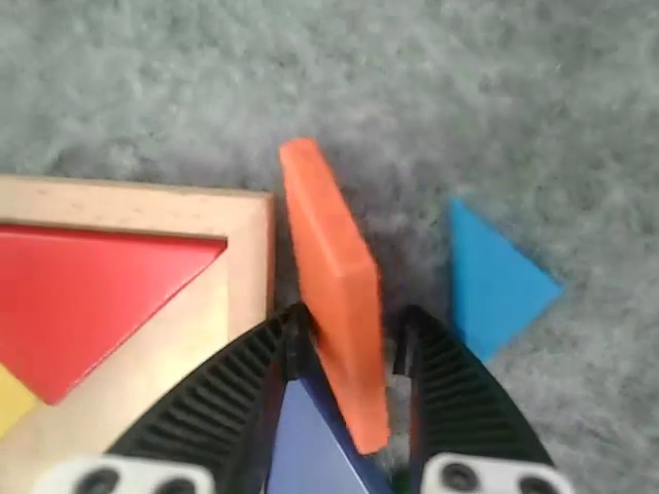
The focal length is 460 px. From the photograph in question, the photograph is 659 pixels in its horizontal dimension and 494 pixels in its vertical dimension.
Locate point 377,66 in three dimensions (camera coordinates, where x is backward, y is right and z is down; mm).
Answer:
(-105, 8, -41)

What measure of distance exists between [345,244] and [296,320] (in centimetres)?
3.6

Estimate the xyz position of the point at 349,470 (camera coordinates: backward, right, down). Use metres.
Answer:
(-0.120, 0.002, 0.057)

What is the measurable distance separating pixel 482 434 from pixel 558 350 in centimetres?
4.9

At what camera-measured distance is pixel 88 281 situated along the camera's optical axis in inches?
4.50

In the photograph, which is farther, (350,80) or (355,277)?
(350,80)

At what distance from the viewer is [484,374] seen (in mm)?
97

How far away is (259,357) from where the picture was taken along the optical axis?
0.10 meters

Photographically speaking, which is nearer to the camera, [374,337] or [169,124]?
[374,337]

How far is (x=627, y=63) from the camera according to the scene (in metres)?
0.10

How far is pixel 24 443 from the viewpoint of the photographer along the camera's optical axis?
5.43 inches

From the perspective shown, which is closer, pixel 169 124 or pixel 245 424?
pixel 245 424

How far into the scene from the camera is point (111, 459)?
7.2 centimetres

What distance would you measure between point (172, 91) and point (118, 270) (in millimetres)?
45

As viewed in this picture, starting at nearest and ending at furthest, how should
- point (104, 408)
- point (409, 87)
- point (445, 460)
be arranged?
point (445, 460), point (409, 87), point (104, 408)

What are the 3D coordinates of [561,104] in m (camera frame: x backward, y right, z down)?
(-0.103, 0.049, -0.032)

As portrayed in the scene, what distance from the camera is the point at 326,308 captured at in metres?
0.09

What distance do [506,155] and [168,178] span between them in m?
0.08

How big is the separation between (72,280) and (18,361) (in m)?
0.03

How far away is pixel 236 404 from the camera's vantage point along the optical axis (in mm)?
87

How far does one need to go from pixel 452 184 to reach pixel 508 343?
0.04 m

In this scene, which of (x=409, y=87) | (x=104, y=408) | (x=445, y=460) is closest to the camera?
(x=445, y=460)

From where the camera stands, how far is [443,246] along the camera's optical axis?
11.3 centimetres
